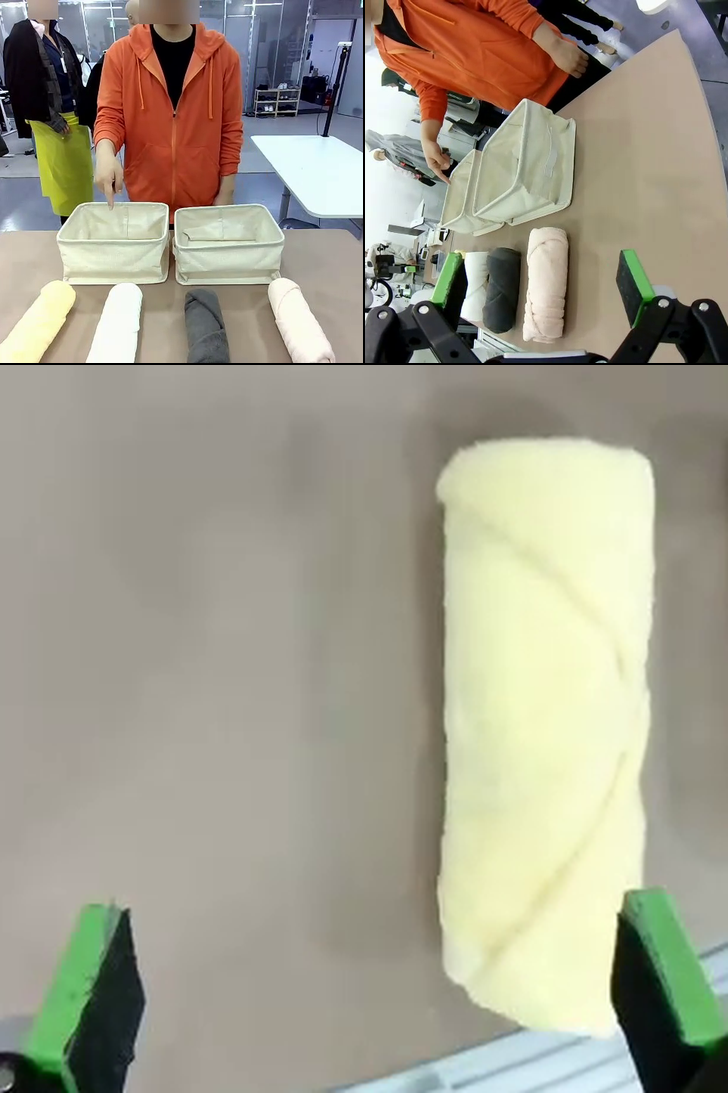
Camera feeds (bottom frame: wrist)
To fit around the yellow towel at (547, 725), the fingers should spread 7.5 centimeters.
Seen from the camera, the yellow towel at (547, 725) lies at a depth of 28.8 centimeters.
